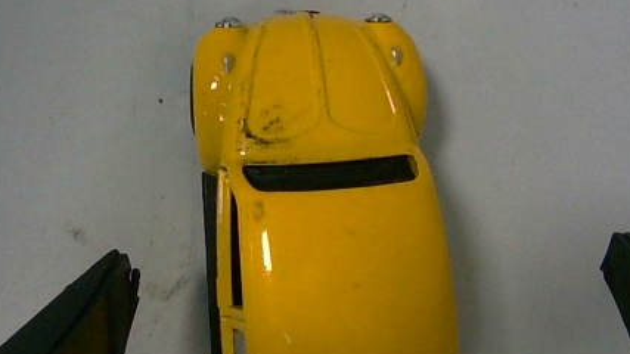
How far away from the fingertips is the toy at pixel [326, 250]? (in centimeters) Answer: about 0.6 cm
